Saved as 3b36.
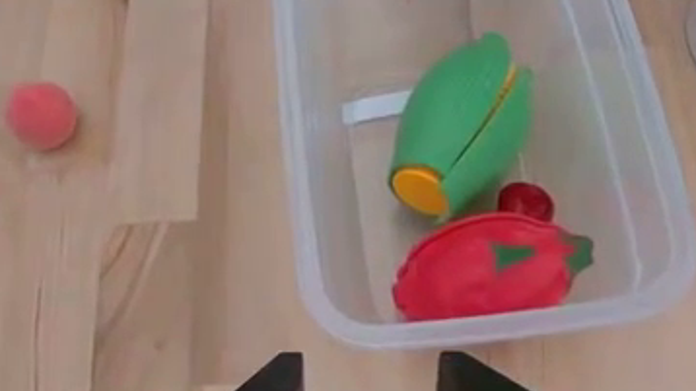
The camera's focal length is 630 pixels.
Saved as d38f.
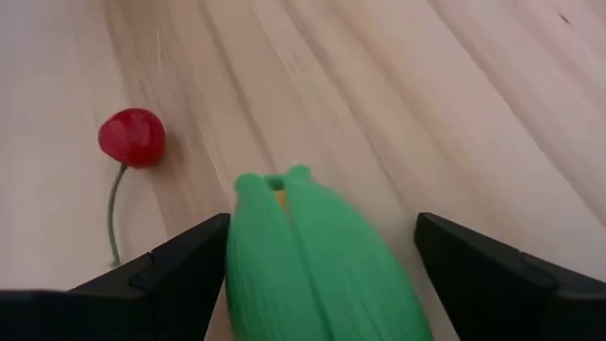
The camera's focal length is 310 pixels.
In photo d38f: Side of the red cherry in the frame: left.
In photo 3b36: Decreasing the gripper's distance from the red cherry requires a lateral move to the right.
